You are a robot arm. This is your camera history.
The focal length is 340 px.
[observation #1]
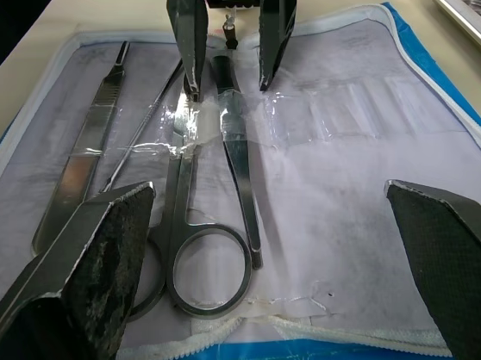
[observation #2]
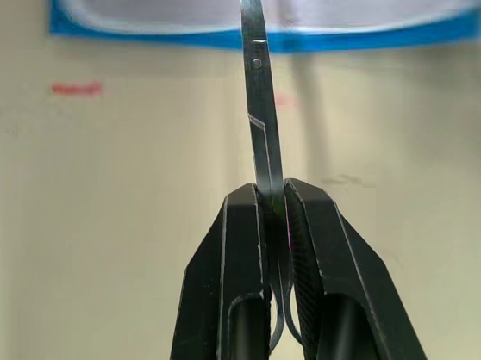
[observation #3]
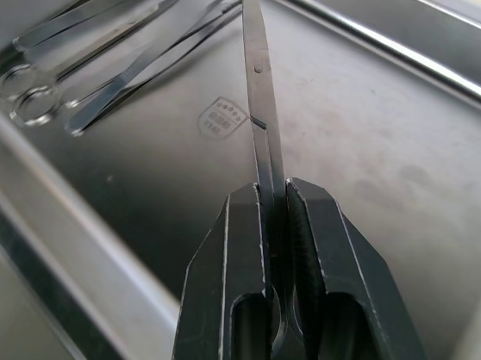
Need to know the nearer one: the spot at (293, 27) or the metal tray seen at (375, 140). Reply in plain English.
That's the metal tray seen at (375, 140).
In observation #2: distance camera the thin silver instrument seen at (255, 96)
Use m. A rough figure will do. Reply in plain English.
About 0.10 m from the camera.
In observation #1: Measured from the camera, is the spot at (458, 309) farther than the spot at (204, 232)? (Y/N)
N.
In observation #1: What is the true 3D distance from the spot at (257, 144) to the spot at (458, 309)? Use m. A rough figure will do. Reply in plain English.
0.08 m
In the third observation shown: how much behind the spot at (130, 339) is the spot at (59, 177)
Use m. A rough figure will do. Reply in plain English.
I'd say 0.03 m.
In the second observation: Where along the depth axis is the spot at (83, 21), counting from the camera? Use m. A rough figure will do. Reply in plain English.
The camera is 0.14 m from the spot at (83, 21).
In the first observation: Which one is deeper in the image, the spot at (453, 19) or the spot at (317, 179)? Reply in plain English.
The more distant is the spot at (453, 19).
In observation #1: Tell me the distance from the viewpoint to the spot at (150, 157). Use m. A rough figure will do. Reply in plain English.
Depth: 0.12 m.
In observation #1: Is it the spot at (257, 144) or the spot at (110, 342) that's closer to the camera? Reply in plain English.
The spot at (110, 342) is nearer.
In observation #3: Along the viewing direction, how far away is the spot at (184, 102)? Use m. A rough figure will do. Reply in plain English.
Depth: 0.15 m.
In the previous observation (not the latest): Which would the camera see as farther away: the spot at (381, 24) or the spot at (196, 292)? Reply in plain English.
The spot at (381, 24) is farther.
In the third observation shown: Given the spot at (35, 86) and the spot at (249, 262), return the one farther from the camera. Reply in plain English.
The spot at (35, 86) lies farther out.
